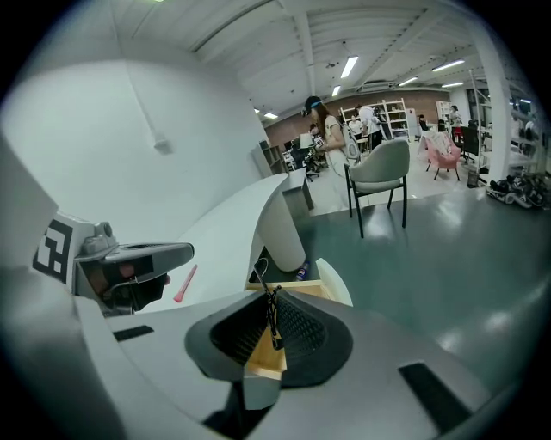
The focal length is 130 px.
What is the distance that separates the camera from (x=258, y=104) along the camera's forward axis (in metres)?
3.23

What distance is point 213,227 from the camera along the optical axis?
0.53 meters

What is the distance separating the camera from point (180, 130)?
2.254 feet

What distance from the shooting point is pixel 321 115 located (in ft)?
3.77

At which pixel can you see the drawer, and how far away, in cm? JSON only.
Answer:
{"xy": [315, 290], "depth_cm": 29.7}

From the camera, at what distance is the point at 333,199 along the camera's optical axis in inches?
82.15

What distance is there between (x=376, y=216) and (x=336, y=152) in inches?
32.13

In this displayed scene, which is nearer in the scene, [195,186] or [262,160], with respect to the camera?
[195,186]

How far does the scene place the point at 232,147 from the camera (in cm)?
119.9

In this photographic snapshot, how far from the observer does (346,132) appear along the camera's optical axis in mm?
1137

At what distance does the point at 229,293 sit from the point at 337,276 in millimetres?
205

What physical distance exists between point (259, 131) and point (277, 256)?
1.95 meters

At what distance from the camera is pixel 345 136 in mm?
1147

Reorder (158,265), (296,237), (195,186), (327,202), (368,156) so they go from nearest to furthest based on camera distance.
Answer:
(158,265) → (368,156) → (195,186) → (296,237) → (327,202)

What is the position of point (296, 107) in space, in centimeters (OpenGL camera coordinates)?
(88.2, 448.3, -391.9)

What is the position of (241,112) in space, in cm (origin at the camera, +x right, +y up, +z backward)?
(-43.4, 155.1, -142.1)

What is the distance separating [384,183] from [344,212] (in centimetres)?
71.8
